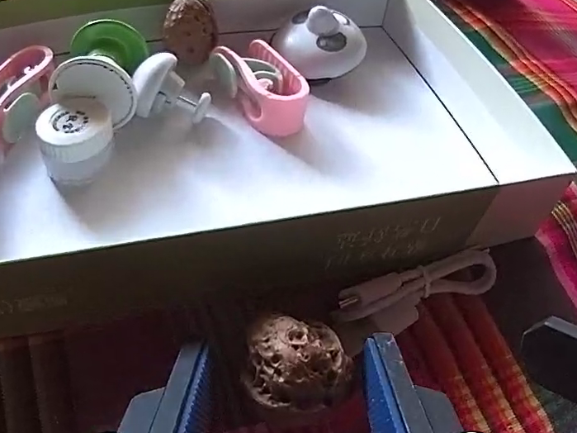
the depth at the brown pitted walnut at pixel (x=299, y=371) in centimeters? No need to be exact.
11 centimetres
